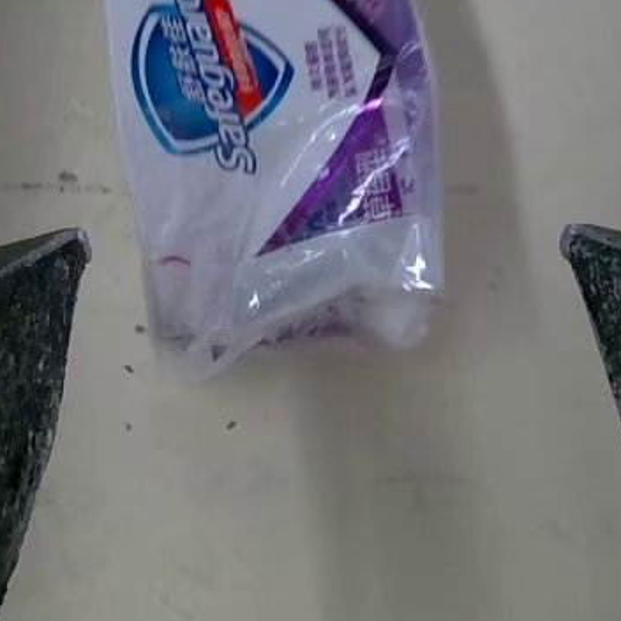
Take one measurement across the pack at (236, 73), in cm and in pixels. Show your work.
Physical span ~ 5.9 cm
Opposite edges: (115, 86), (424, 55)
Apparent span = sqrt((424 - 115)**2 + (86 - 55)**2) = 311 px
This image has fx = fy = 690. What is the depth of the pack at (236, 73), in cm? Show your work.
Depth = focal length * physical span / apparent span = 690 * 5.9 / 311 = 13.1 cm
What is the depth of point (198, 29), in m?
0.13
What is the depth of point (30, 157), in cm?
15.8
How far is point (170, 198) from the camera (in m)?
0.12
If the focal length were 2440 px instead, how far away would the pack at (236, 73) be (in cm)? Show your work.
Depth = focal length * physical span / apparent span = 2440 * 5.9 / 311 = 46.3 cm
